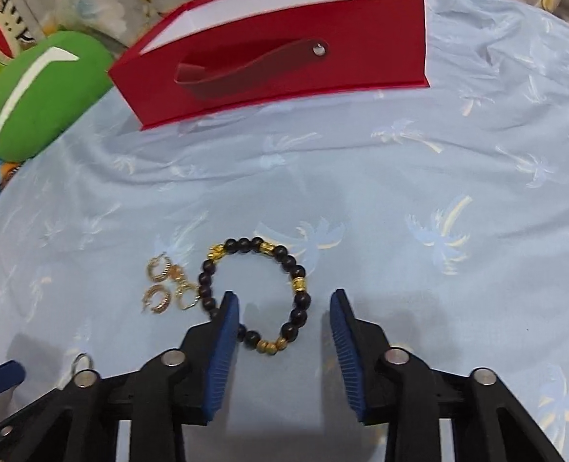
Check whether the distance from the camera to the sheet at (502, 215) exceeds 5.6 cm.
yep
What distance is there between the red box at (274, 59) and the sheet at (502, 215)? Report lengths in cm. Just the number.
21.2
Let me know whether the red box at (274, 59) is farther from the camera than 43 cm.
nope
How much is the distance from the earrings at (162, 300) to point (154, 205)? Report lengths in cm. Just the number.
8.8
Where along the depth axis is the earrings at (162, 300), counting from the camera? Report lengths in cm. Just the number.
16.4
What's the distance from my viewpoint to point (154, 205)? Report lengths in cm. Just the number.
22.1
